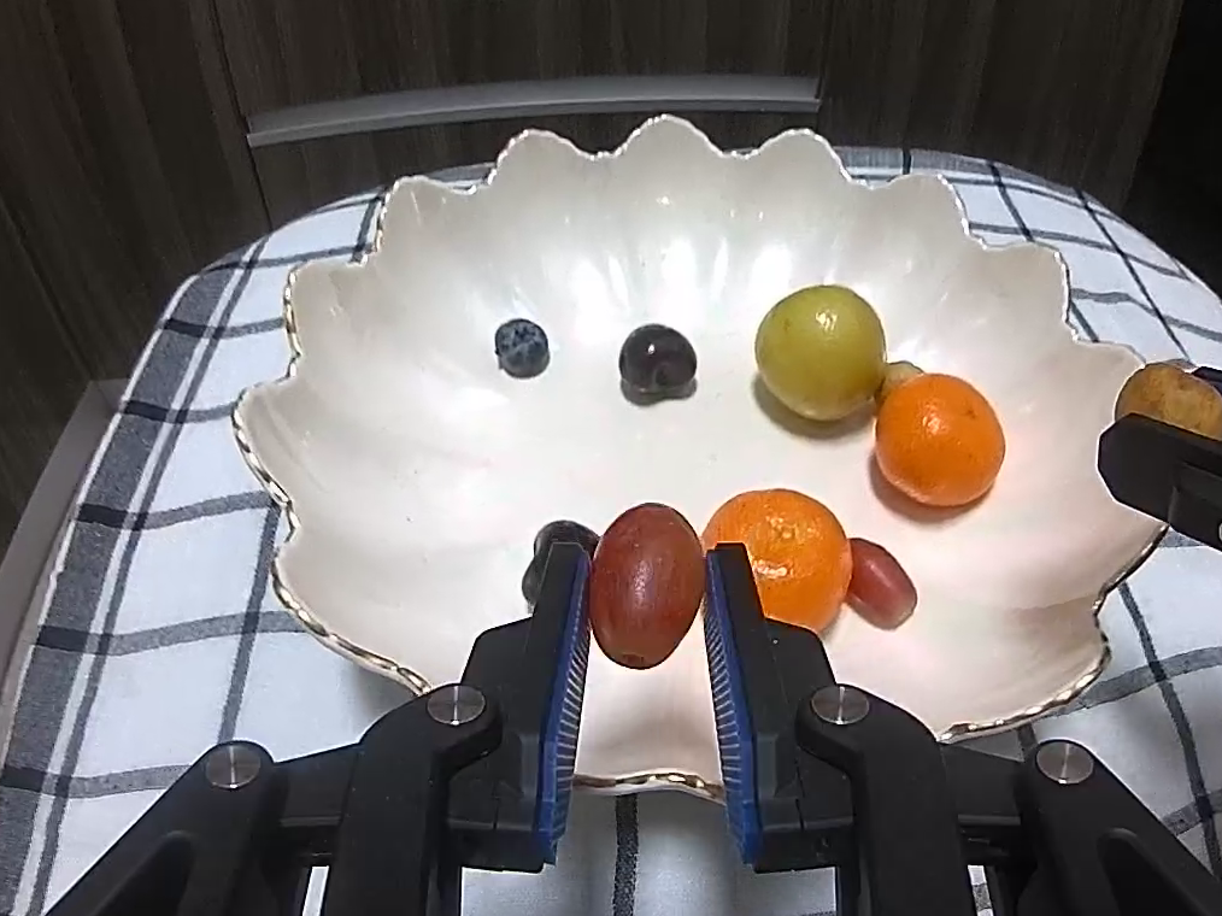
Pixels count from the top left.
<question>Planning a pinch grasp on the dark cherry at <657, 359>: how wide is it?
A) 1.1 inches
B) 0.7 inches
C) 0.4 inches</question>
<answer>A</answer>
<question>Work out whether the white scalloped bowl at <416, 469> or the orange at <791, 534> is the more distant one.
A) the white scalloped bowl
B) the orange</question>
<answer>A</answer>
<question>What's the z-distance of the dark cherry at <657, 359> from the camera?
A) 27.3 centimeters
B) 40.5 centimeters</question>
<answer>A</answer>
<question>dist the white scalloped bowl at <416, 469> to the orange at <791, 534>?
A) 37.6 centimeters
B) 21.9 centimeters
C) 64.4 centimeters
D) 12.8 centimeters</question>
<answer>D</answer>
